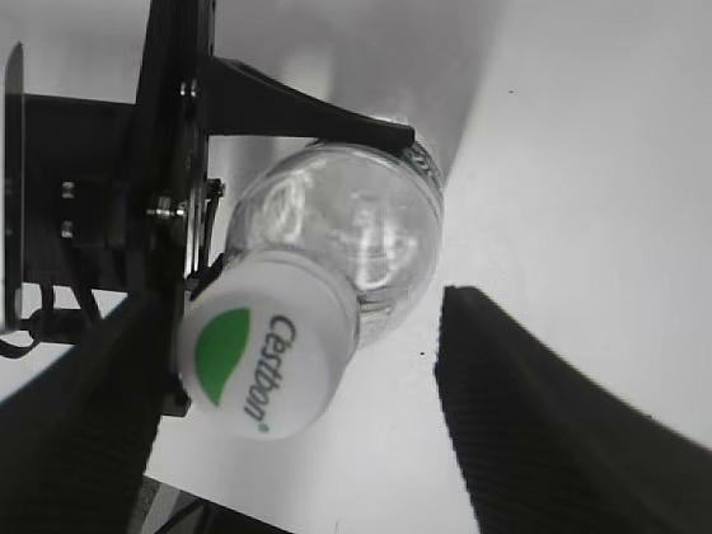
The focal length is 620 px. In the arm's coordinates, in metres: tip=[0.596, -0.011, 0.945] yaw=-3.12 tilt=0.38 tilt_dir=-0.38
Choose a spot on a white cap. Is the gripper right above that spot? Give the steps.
White cap: pixel (267, 337)
Going straight down, the gripper lands at: (301, 336)
Offset right in the image ≈ 0.001 m
Offset up in the image ≈ 0.010 m
Image right, in the arm's axes = (cos(yaw), sin(yaw)) = (cos(-3.12), sin(-3.12)) = (-1.000, -0.022)
Image up, in the arm's axes = (-sin(yaw), cos(yaw)) = (0.022, -1.000)
Move = offset right * image right + offset up * image up = 0.001 * (-1.000, -0.022) + 0.010 * (0.022, -1.000) = (-0.001, -0.010) m
New position = tip + move = (0.596, -0.011) + (-0.001, -0.010) = (0.595, -0.021) m
Distance to move = sqrt((-0.001)^2 + (-0.010)^2) = 0.010 m
Lined up (within 0.02 m)? 0.010 < 0.02, so yes
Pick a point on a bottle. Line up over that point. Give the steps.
Bottle: pixel (335, 232)
Going straight down, the gripper lands at: (301, 336)
Offset right in the image ≈ -0.003 m
Offset up in the image ≈ 0.010 m
Image right, in the arm's axes = (cos(yaw), sin(yaw)) = (cos(-3.12), sin(-3.12)) = (-1.000, -0.022)
Image up, in the arm's axes = (-sin(yaw), cos(yaw)) = (0.022, -1.000)
Move = offset right * image right + offset up * image up = -0.003 * (-1.000, -0.022) + 0.010 * (0.022, -1.000) = (0.003, -0.010) m
New position = tip + move = (0.596, -0.011) + (0.003, -0.010) = (0.599, -0.021) m
Distance to move = sqrt(0.003^2 + (-0.010)^2) = 0.010 m
Already lined up (within 0.02 m)? 0.010 < 0.02, so yes
